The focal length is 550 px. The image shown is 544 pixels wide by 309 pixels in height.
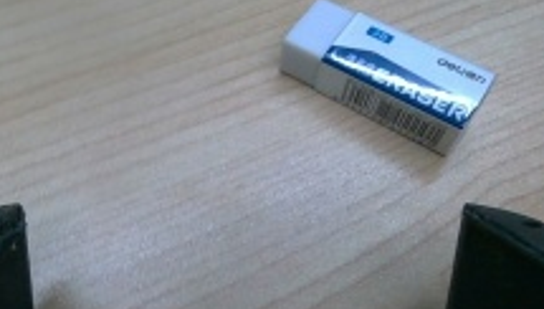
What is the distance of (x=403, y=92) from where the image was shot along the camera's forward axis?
0.122 metres

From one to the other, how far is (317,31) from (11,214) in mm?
80

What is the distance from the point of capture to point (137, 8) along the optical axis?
0.469 feet

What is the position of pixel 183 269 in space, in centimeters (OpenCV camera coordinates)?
(-1.7, 2.3, 10.6)

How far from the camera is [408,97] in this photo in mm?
121

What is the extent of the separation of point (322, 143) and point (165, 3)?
57 millimetres

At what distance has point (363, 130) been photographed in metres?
0.129

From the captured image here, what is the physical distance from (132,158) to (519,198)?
8.3cm

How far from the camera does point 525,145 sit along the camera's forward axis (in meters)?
0.132

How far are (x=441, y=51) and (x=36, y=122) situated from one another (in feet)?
0.299

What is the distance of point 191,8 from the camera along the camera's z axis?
0.145 metres

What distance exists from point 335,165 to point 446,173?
24 mm

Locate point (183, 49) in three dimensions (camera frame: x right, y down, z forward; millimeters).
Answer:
(-22, -26, 137)

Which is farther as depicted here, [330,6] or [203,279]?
[330,6]

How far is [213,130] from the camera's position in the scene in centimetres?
12.5

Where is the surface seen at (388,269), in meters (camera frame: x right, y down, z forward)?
(0.022, 0.023, 0.111)

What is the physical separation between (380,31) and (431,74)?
0.050 ft

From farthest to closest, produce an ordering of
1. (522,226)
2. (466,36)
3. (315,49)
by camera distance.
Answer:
(466,36), (315,49), (522,226)

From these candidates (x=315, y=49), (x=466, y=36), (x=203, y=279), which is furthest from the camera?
(x=466, y=36)

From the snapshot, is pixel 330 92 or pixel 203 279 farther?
pixel 330 92

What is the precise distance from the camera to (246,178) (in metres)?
0.119

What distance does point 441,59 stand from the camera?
12.7cm
